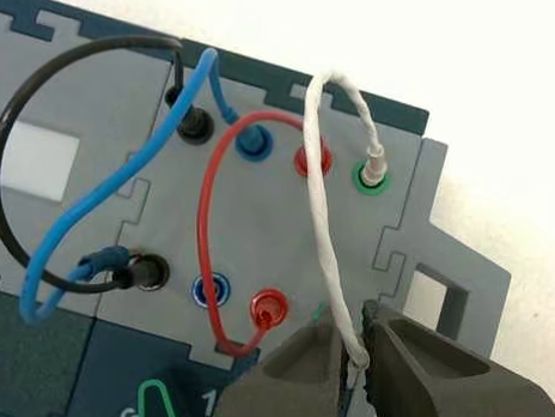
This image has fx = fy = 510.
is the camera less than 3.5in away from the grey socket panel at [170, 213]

Nope

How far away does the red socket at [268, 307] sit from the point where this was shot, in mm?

186

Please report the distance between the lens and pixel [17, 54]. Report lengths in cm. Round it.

20

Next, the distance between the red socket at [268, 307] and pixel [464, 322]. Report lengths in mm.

74

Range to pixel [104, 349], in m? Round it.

0.19

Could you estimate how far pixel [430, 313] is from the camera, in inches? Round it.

11

